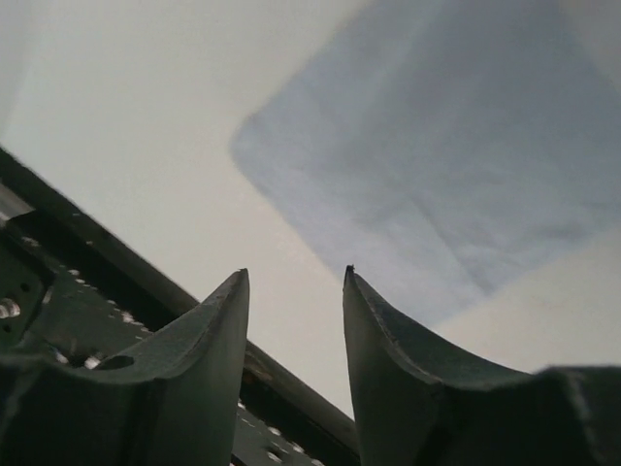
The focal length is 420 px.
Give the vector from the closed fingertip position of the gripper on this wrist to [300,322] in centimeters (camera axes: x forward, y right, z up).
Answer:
(7.9, 0.0, -3.2)

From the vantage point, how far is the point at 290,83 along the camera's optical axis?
0.188 meters

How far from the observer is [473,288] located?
0.657 feet

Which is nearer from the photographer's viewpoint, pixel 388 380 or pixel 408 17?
pixel 388 380

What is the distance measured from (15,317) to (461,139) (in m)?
0.283

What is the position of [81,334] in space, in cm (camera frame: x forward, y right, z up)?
(26.1, -14.6, -6.5)

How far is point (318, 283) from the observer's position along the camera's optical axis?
0.715ft

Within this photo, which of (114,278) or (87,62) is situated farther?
(114,278)

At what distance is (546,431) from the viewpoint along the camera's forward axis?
0.034 metres

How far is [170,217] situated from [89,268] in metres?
0.067

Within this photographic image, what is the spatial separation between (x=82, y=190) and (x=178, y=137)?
0.071m

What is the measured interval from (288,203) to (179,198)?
6.0 centimetres

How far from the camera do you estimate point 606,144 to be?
0.168 m

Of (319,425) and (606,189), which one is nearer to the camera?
(606,189)

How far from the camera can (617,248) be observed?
180mm

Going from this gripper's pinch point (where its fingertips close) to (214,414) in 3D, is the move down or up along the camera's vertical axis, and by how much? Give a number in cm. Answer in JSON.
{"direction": "down", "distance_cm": 1.9}

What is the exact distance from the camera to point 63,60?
0.685 ft

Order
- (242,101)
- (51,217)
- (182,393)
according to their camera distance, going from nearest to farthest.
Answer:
(182,393) → (242,101) → (51,217)

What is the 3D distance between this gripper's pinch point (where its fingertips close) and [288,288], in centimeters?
7.5

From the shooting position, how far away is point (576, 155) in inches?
6.78

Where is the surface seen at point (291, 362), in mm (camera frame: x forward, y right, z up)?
(238, -11, -74)

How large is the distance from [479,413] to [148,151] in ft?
0.680

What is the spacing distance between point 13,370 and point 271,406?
0.241m

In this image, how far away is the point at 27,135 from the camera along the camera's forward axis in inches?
8.99

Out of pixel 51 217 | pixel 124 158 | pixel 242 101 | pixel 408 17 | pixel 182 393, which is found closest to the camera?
pixel 182 393

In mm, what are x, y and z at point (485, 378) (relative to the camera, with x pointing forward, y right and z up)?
(62, 26, -21)

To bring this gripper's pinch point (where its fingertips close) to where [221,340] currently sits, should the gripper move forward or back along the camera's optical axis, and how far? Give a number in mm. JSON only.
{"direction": "back", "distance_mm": 61}
